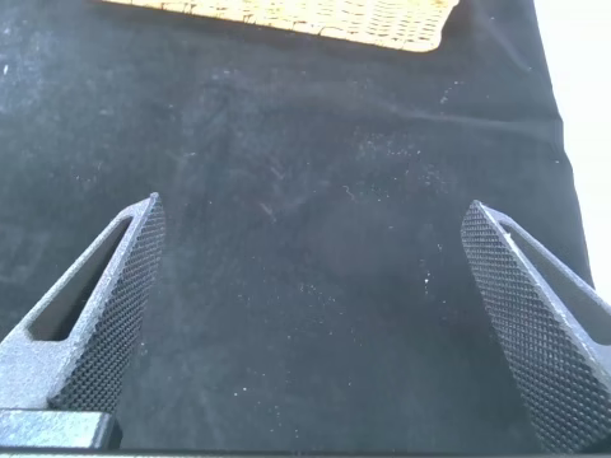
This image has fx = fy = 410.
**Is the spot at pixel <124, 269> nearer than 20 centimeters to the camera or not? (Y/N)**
Y

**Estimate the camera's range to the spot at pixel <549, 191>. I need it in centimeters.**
It's roughly 38 centimeters from the lens.

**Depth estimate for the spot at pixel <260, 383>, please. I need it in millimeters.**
About 277 millimeters from the camera.

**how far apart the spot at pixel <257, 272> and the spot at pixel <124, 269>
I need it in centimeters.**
About 22 centimeters, straight-line.

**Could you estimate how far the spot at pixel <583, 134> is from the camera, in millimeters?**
The camera is 414 millimeters from the spot at pixel <583, 134>.

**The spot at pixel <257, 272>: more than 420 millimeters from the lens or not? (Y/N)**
N

